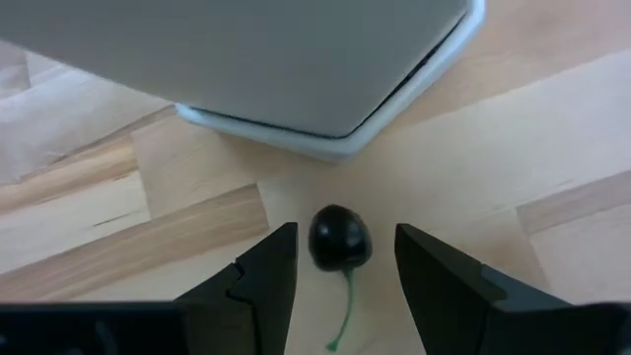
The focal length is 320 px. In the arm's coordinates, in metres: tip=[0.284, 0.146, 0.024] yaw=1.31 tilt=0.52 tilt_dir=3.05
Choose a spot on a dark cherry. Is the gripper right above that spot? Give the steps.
Dark cherry: at (340, 246)
Spot straight below the gripper: (348, 236)
Gap right in the image ≈ -0.003 m
Gap up in the image ≈ -0.004 m
Image right, in the arm's axes = (cos(yaw), sin(yaw)) = (cos(1.31), sin(1.31)) = (0.258, 0.966)
Image up, in the arm's axes = (-sin(yaw), cos(yaw)) = (-0.966, 0.258)
Move = gap right × image right + gap up × image up = -0.003 × (0.258, 0.966) + (-0.004) × (-0.966, 0.258) = (0.003, -0.004) m
Goal = tip + move = (0.284, 0.146) + (0.003, -0.004) = (0.287, 0.142) m
Length of the move = √(0.003² + (-0.004)²) = 0.005 m
Lined up (within 0.02 m)? 0.005 < 0.02, so yes
